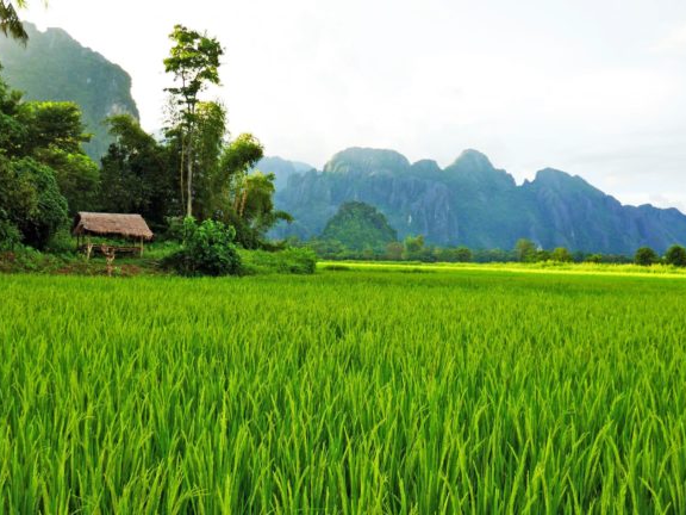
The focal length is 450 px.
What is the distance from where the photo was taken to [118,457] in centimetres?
91

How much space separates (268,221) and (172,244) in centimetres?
1356

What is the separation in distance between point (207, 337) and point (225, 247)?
36.2 feet

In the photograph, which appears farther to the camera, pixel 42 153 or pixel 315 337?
pixel 42 153

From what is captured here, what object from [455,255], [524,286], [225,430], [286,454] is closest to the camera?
[286,454]

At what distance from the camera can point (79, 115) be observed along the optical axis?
31.1 m

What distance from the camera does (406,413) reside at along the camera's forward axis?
1.34m

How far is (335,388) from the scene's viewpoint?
151 centimetres

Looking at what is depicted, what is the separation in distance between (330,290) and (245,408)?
5.44 meters

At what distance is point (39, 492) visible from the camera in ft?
2.64

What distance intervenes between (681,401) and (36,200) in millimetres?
14154

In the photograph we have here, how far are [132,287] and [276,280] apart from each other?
3.70 meters

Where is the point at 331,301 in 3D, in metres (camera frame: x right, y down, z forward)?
(-0.13, 0.49, 5.08)

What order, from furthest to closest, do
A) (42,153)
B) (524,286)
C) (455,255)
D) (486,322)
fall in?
(455,255), (42,153), (524,286), (486,322)

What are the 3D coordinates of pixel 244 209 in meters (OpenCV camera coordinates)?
(-7.84, -3.84, 35.63)

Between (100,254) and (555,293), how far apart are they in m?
18.6

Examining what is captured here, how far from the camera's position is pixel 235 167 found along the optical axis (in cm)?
3160

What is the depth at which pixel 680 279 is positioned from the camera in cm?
2001

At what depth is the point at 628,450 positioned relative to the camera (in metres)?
1.16

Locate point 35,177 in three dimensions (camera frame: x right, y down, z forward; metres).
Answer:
(-10.07, -2.63, 14.52)

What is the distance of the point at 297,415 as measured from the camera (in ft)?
4.09

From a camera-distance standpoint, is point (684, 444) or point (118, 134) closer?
point (684, 444)

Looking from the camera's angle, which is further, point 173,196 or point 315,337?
point 173,196
